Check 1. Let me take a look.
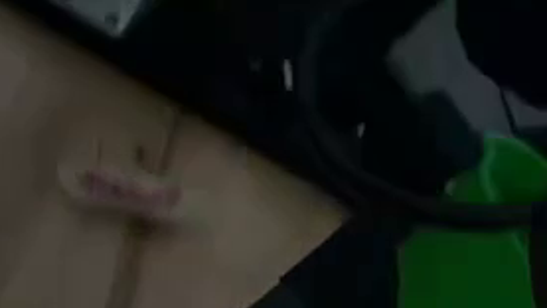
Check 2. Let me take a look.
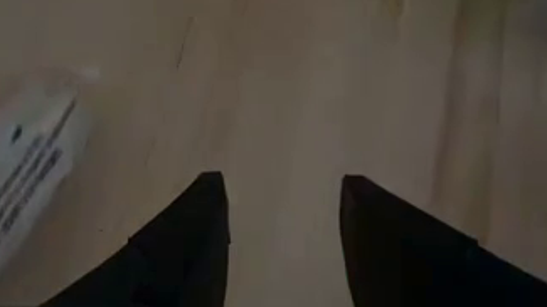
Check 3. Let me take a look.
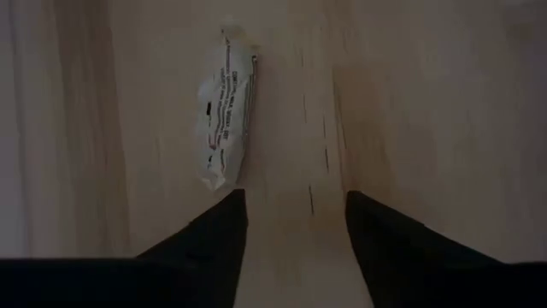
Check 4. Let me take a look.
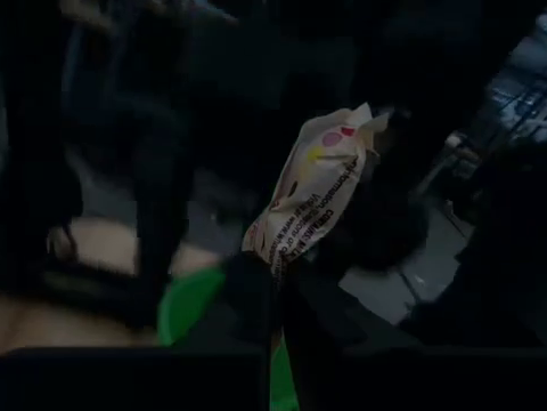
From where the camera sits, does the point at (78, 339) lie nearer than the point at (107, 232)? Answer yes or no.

Yes

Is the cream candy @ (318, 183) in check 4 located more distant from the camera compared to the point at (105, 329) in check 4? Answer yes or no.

No

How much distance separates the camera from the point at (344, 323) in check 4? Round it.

3 inches

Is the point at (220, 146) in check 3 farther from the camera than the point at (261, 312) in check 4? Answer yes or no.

Yes

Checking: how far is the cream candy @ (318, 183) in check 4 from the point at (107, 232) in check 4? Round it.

21 inches

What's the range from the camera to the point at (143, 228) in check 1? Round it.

15 inches

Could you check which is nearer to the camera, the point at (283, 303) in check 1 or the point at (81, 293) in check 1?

The point at (283, 303) in check 1

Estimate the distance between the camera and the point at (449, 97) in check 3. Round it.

5 inches

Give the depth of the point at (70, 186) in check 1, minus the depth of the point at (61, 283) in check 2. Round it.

8 inches

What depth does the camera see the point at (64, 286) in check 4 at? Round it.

17 inches

